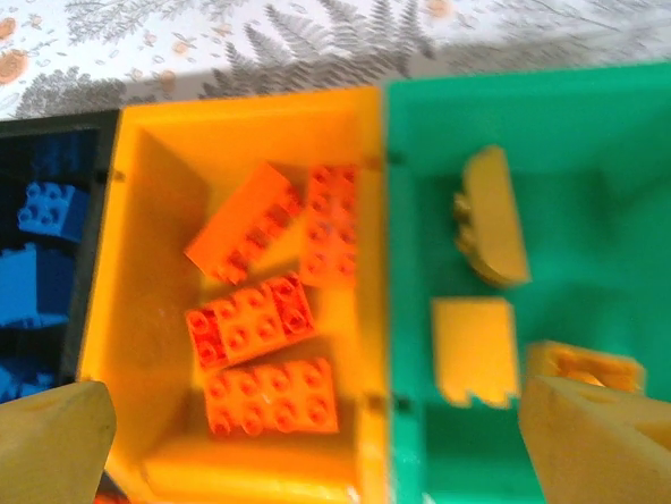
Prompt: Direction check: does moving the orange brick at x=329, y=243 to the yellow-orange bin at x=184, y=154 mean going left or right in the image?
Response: left

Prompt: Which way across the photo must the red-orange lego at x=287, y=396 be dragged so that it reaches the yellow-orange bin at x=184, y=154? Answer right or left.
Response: left

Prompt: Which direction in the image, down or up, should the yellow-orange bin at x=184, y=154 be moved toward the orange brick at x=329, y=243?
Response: down

